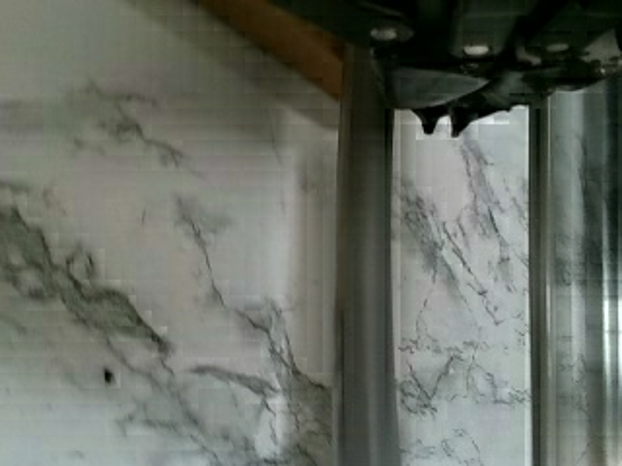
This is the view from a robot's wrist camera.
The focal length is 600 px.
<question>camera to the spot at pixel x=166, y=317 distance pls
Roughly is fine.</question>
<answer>18 cm.</answer>
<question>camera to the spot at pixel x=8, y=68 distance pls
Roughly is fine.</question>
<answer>16 cm.</answer>
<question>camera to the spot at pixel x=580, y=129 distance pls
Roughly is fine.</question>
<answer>30 cm.</answer>
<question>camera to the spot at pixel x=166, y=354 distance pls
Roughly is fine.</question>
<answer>17 cm.</answer>
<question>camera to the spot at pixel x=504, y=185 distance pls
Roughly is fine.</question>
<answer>28 cm.</answer>
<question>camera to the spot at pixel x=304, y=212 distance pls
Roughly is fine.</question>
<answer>21 cm.</answer>
